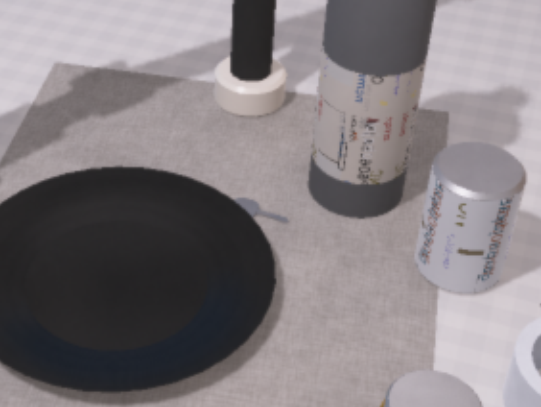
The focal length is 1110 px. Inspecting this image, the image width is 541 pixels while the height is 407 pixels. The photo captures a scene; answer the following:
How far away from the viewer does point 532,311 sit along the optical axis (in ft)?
3.084

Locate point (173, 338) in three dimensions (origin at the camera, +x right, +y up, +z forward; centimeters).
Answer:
(-7.8, -10.8, 88.3)

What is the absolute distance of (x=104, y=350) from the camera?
87.1cm

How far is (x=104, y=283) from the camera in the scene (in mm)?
927

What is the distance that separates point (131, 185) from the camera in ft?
3.309

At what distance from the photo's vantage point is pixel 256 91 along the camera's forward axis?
1102 millimetres

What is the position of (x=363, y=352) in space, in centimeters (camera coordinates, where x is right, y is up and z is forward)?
(7.3, -11.8, 89.3)

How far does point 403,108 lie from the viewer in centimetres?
94.6

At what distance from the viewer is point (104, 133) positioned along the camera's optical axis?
109.1cm

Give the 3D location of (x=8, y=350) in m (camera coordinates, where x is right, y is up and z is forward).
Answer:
(-0.203, -0.115, 0.846)

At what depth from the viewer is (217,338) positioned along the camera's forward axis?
0.874 m

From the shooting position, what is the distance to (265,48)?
1091 millimetres
